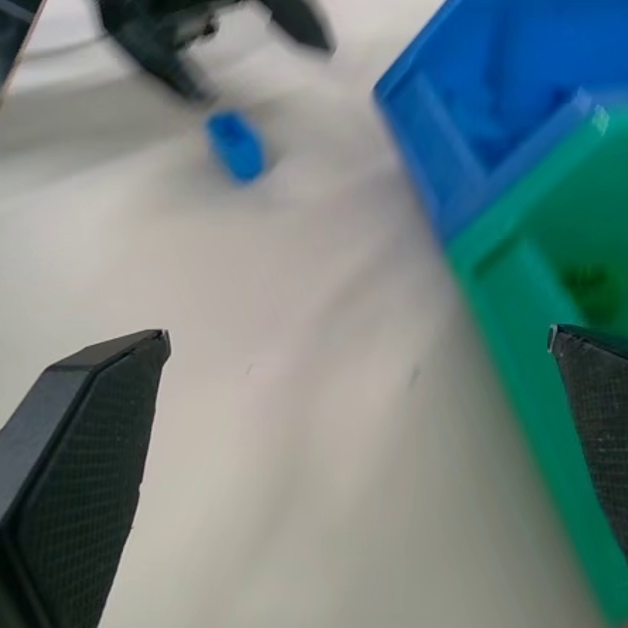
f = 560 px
How much jaw opening does the small blue block require? Measure in centimetres. Answer: 2.2
What's the physical length of the small blue block? Measure in centimetres. Answer: 3.6
what is distance of the small blue block to the camera
Measure in centimetres. Answer: 26.9
